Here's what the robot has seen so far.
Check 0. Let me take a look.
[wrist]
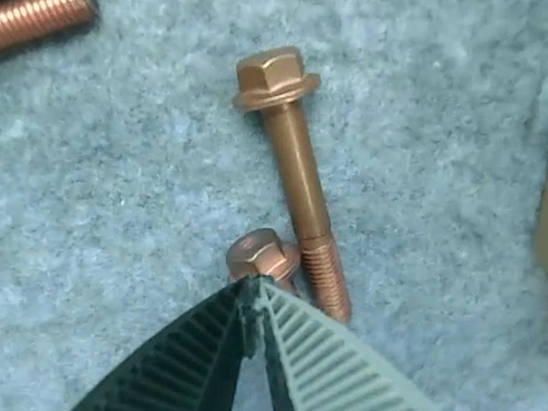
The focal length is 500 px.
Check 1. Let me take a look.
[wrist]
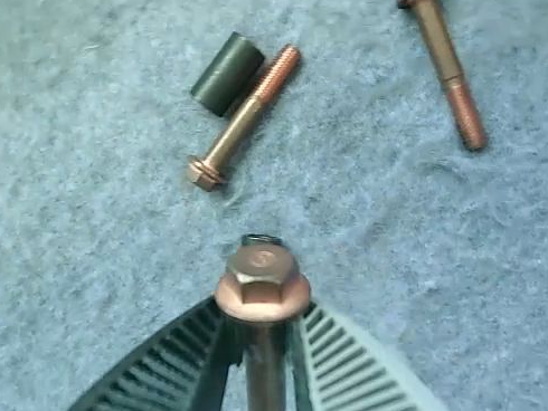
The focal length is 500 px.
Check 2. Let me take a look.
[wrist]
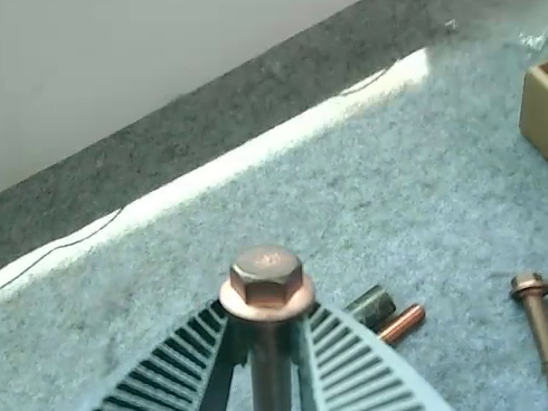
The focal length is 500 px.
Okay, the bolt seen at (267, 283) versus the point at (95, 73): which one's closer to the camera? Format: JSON {"value": "bolt seen at (267, 283)"}
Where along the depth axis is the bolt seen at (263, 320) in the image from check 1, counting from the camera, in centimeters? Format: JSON {"value_cm": 11.4}
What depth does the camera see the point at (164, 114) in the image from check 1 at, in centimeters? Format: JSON {"value_cm": 24.0}
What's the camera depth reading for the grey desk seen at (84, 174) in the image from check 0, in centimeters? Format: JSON {"value_cm": 13.0}
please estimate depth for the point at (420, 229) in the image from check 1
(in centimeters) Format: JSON {"value_cm": 21.6}
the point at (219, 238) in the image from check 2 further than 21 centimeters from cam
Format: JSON {"value": true}
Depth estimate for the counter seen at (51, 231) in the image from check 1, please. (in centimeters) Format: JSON {"value_cm": 25.3}
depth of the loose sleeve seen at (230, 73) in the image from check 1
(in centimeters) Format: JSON {"value_cm": 21.8}
